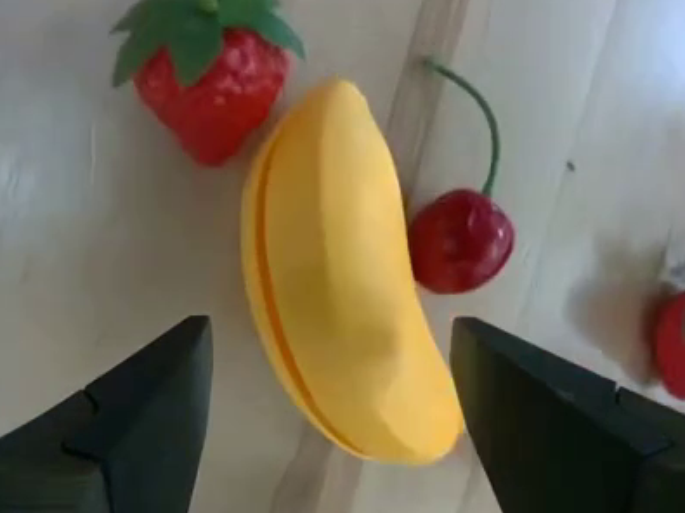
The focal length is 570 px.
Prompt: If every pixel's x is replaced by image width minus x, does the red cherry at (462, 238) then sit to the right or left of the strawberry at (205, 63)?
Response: left

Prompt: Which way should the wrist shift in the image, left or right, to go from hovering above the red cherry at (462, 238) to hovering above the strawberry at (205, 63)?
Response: left

